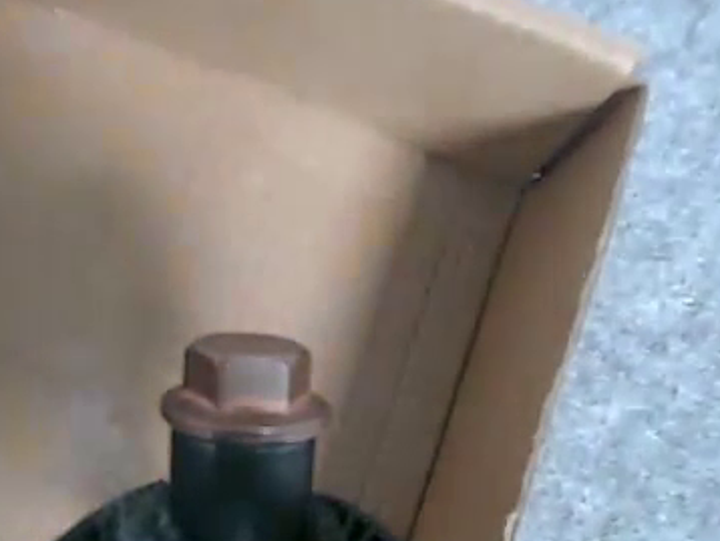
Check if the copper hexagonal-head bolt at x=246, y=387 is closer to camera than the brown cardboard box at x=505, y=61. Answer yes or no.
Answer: yes
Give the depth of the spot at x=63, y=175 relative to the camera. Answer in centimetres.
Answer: Its depth is about 18.4 centimetres.
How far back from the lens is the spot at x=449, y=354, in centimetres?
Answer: Looks like 18.6 centimetres.
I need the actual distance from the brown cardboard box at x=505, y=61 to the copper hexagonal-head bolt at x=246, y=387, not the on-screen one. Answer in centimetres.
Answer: Around 7.6 centimetres, point to point.
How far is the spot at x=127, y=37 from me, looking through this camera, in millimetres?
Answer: 187 millimetres from the camera.
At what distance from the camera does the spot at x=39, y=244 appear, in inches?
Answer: The camera is 7.1 inches from the spot at x=39, y=244.
